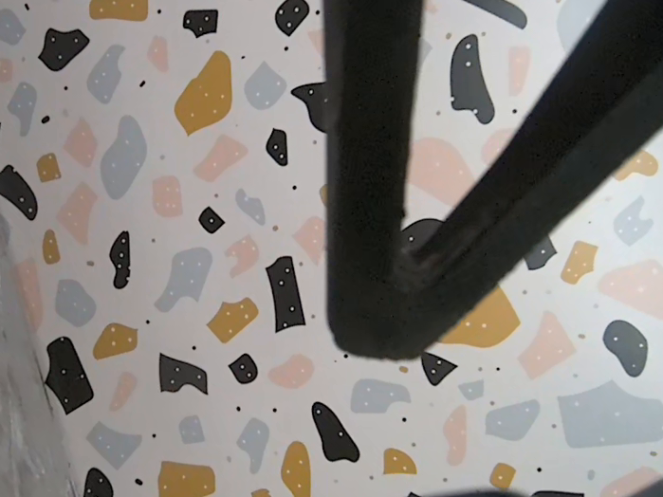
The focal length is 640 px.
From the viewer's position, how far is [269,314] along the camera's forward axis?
0.503 m

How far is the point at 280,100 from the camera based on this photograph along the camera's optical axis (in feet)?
1.643

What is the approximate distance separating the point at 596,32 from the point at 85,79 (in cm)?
48.3

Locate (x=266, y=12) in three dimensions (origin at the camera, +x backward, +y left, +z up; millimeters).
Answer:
(-500, 54, 170)

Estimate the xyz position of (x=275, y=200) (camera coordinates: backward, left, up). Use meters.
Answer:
(-0.502, 0.047, 0.034)

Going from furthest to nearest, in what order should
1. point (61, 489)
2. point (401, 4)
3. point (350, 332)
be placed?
point (61, 489) > point (350, 332) > point (401, 4)

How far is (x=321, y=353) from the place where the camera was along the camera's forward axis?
1.649ft

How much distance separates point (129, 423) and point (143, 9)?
0.315m

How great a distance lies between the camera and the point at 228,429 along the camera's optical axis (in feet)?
1.651

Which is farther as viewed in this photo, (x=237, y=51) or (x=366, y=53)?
(x=237, y=51)

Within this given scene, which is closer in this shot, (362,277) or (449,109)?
(362,277)

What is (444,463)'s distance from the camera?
0.501 meters

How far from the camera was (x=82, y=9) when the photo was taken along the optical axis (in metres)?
0.502

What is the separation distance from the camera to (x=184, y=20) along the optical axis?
501 mm

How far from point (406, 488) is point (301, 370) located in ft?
0.382

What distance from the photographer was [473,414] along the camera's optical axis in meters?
0.501

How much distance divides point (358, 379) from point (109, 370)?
202mm

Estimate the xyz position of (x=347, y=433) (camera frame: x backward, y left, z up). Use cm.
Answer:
(-50.2, -0.9, -13.6)

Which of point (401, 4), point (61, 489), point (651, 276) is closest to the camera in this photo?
point (401, 4)

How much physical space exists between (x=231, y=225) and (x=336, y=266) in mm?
421

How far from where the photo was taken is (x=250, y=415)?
1.651 ft

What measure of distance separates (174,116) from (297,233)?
0.434 ft
